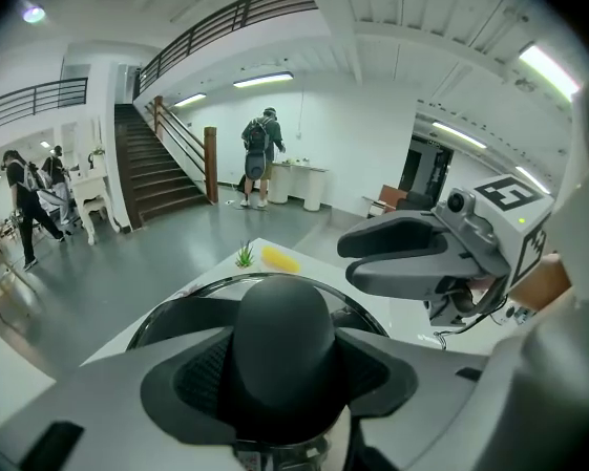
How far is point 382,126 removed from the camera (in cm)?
225.0

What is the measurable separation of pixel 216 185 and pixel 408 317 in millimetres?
3247

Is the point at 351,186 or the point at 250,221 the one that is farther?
the point at 351,186

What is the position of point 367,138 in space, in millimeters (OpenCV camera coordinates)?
(1258, -1651, 2417)

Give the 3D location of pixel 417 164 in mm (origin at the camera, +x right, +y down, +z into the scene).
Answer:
(4266, -2536, 4652)

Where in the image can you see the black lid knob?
(285, 330)

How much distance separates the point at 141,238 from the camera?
1.35m

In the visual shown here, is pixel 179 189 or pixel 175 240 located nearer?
pixel 175 240

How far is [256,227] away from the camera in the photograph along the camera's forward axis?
6.614ft

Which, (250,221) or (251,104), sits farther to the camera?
(251,104)

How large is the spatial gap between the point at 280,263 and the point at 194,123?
524.1 centimetres

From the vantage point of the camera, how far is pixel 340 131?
253.4 cm

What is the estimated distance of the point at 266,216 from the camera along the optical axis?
2370 millimetres

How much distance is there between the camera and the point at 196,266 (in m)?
1.21

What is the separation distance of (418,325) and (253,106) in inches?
176.72

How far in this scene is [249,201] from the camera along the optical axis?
9.242 feet

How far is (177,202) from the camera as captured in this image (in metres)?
2.09

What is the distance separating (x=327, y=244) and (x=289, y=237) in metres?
0.74
